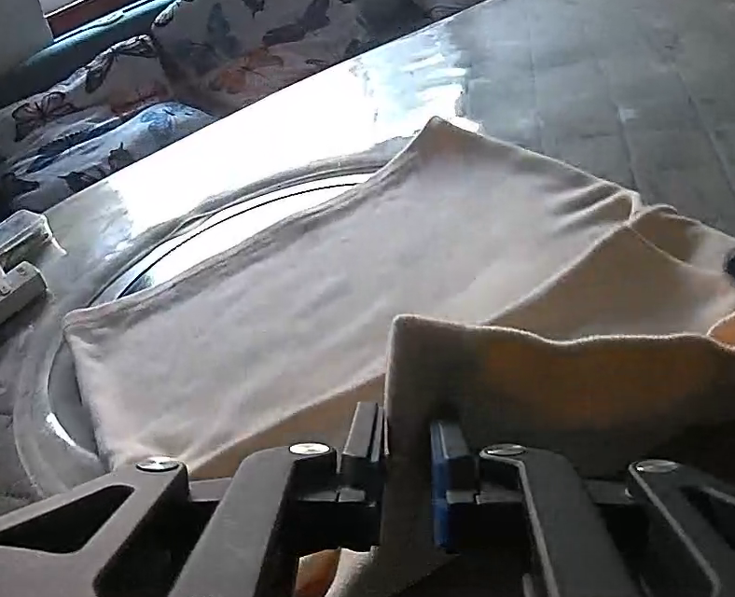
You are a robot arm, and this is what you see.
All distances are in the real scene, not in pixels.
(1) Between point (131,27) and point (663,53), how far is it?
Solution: I get 183.7 centimetres.
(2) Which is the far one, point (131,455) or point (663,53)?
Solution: Point (663,53) lies farther out.
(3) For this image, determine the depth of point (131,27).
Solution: About 193.1 centimetres from the camera.
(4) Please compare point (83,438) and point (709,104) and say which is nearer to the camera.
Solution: Point (83,438), by the look of it.
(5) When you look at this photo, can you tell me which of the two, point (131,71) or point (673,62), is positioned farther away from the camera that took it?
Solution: Looks like point (131,71).
